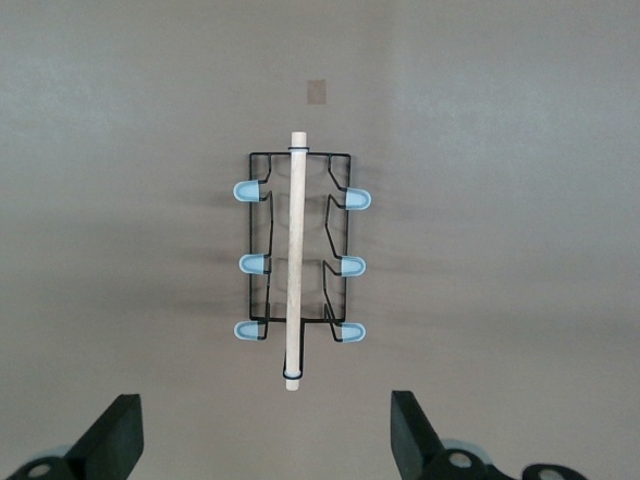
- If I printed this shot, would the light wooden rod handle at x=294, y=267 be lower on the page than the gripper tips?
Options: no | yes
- no
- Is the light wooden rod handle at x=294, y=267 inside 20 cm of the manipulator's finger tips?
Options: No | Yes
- No
